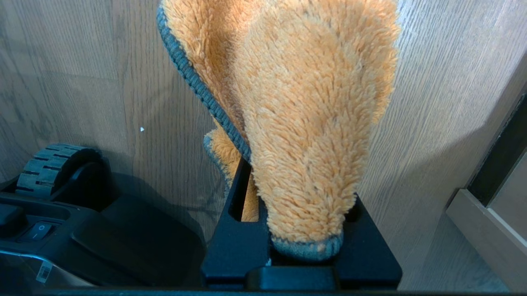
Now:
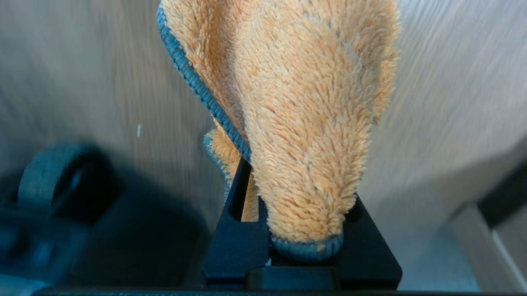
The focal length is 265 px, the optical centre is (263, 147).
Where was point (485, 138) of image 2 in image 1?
[460, 117]
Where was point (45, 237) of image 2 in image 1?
[43, 218]
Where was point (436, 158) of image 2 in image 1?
[422, 141]
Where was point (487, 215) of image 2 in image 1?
[479, 194]
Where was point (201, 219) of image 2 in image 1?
[198, 232]
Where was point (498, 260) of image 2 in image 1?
[499, 231]
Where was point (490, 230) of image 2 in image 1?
[485, 208]
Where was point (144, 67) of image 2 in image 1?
[153, 64]
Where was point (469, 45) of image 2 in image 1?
[430, 30]
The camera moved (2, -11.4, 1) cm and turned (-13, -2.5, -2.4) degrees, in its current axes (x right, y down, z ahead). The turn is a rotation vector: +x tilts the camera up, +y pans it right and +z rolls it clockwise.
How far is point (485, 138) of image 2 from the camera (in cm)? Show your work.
In image 1: (460, 117)
Lens distortion: small
Corrected for the turn = (460, 117) rotated by (13, 2.5, 2.4) degrees = (492, 61)
Parallax in y = 61 − 138 = -77 px
Pixels from centre = 61 − 147 = -86 px
Depth = (focal length × move down − pixels from centre × move ahead) ÷ parallax = (265 × (-11.4) − (-86) × 1) ÷ (-77) = (-3021 − (-86)) ÷ (-77) = -2935 ÷ (-77) = 38.1 cm
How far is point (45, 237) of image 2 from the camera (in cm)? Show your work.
In image 1: (43, 218)
Lens distortion: small
Corrected for the turn = (43, 218) rotated by (13, 2.5, 2.4) degrees = (66, 147)
Parallax in y = 147 − 237 = -90 px
Pixels from centre = 147 − 147 = 0 px
Depth = (focal length × move down − pixels from centre × move ahead) ÷ parallax = (265 × (-11.4) − 0 × 1) ÷ (-90) = (-3021 − 0) ÷ (-90) = -3021 ÷ (-90) = 33.6 cm
